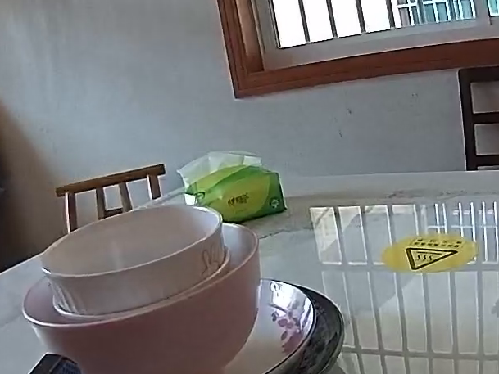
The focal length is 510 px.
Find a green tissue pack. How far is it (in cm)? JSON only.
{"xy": [230, 182], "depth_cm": 70.2}
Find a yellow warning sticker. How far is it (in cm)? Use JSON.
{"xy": [435, 252], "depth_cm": 48.9}
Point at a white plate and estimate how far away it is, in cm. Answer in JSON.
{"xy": [285, 319], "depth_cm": 35.5}
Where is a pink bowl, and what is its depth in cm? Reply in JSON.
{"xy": [166, 352], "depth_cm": 23.5}
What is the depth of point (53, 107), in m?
1.960
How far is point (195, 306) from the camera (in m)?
0.236
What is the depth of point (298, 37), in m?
1.626
